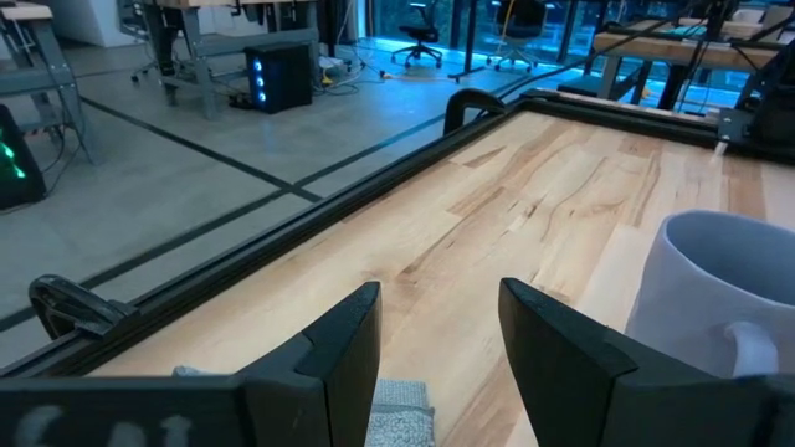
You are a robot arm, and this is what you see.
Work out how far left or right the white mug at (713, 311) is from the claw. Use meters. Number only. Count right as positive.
+0.138
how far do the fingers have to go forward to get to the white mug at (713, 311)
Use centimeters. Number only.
6.8
